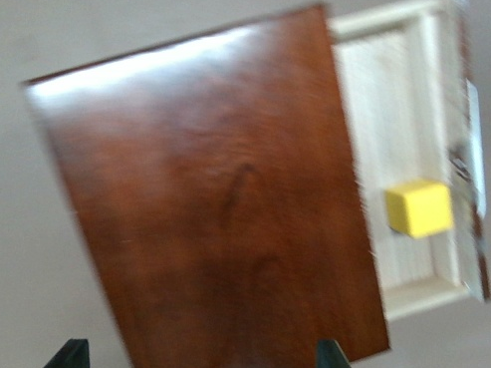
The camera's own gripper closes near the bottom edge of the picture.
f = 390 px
would 10 centimeters of forward travel leave the gripper short of the yellow block
Return a boolean.
true
Say the move that gets the fingers lined up with the yellow block. Give it in cm.
right 21.7 and up 4.4
